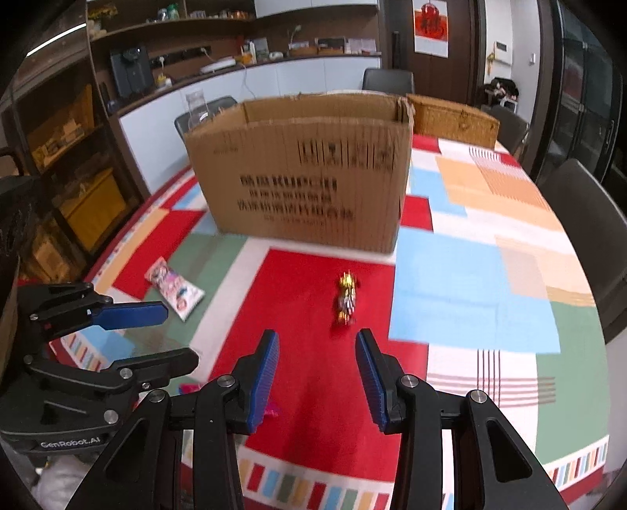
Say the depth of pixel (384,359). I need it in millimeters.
About 94 millimeters.
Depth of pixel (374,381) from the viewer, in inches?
About 3.3 inches.
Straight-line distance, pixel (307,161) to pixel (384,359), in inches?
About 6.8 inches.
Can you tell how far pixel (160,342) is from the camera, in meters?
About 0.217 meters.
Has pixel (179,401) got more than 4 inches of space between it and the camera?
No.
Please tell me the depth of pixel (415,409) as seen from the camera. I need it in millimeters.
About 63 millimeters.
